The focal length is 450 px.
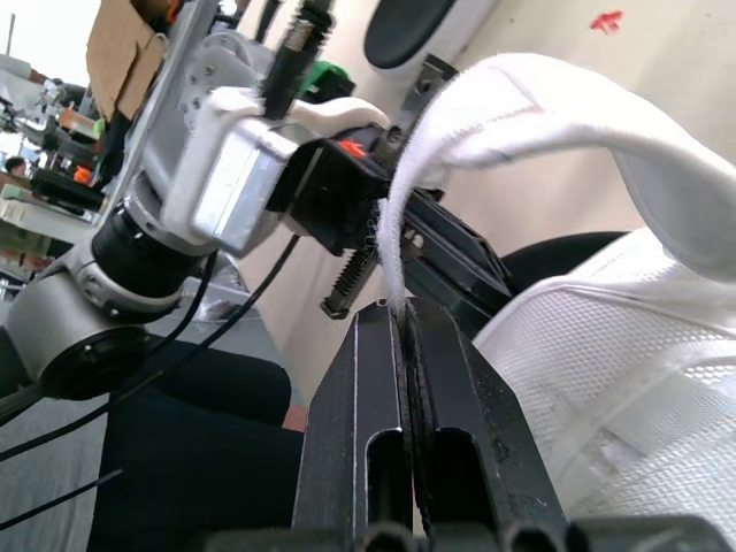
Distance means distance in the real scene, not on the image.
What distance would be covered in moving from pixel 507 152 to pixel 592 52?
16.5cm

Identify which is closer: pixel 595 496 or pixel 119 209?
pixel 595 496

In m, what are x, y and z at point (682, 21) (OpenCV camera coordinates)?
(0.117, -0.097, 0.166)

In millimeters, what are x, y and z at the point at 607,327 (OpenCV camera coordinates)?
(59, 12, 111)

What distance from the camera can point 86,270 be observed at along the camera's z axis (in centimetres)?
24.1

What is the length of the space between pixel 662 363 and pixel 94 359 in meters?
0.26

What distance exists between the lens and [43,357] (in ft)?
0.80

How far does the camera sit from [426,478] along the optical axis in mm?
63

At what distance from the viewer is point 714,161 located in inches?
2.60

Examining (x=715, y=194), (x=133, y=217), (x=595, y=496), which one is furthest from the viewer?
(x=133, y=217)

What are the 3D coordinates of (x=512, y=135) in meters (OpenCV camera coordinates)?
(0.022, -0.022, 0.069)

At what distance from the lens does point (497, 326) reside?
0.14 meters

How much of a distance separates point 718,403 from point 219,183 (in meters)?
0.13

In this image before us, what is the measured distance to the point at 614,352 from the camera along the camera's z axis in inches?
4.21

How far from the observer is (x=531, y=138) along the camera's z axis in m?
0.07

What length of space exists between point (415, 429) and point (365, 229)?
10.4 cm

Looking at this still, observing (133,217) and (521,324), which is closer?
(521,324)

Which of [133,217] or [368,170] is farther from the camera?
[133,217]

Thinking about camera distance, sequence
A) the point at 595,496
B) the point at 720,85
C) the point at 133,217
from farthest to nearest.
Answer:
1. the point at 133,217
2. the point at 720,85
3. the point at 595,496

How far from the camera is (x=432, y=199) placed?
177mm

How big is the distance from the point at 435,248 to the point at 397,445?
0.350ft

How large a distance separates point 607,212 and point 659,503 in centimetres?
9.4

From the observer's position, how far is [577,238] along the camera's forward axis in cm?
15.2
